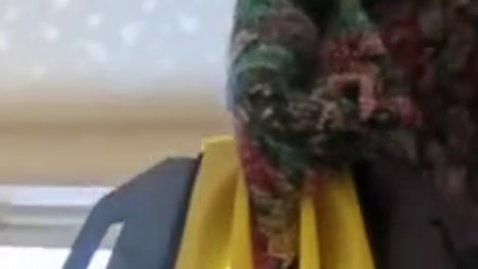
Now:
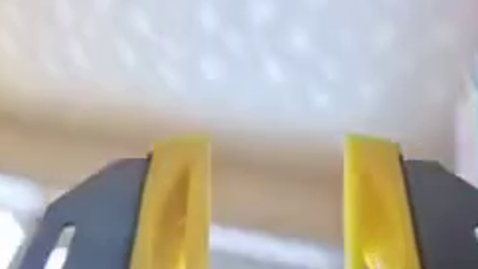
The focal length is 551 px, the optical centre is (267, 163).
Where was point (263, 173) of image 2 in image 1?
[191, 127]
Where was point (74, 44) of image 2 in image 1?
out of view
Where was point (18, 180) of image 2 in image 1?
out of view
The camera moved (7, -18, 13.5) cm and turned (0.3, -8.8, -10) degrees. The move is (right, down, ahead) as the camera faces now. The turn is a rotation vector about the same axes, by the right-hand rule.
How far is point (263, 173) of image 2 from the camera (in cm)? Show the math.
Match in image 1: (191, 127)
Lens distortion: small
Corrected for the turn = (191, 127) rotated by (-0.3, 8.8, 10) degrees = (283, 125)
Parallax in y = 125 - 173 = -48 px
Pixels from centre = 125 - 163 = -38 px
Depth = (focal length * move down - pixels from centre * move ahead) / parallax = (551 * (-18) - (-38) * 13.5) / (-48) = (-9918 - (-513)) / (-48) = -9405 / (-48) = 195.9 cm
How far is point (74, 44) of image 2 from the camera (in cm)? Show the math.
Match in image 1: out of view, so can't triangulate
Estimated depth ~ 171.2 cm
